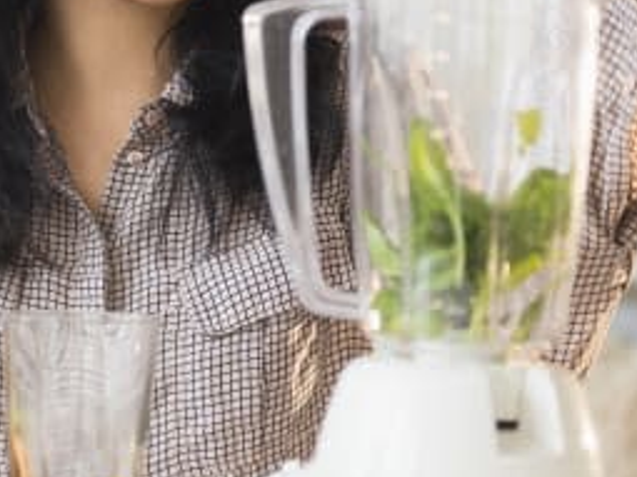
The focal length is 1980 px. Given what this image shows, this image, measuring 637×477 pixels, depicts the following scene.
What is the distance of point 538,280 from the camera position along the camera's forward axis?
104 centimetres

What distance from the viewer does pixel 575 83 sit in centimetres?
106

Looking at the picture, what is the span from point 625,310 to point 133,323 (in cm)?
242

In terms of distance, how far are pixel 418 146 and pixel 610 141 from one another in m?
0.34

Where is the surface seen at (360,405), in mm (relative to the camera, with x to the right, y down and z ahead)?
(22, 86, 1021)

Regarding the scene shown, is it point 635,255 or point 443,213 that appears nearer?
point 443,213

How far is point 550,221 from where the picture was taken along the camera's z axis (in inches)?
41.1

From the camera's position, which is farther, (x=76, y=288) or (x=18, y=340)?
(x=76, y=288)

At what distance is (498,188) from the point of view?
1047mm

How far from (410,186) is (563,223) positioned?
82mm

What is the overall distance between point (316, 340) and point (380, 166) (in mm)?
550

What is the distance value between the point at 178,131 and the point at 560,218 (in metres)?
0.62

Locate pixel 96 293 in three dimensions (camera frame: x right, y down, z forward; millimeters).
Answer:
(-175, 43, 1562)

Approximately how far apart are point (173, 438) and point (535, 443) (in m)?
0.57

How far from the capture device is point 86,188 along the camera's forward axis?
163cm

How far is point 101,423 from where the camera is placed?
1014mm

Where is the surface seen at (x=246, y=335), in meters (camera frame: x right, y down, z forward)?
(-0.06, 0.08, 1.55)

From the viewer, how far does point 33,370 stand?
101 cm

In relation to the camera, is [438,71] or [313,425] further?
[313,425]

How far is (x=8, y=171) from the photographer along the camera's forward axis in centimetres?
159

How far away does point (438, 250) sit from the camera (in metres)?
1.03
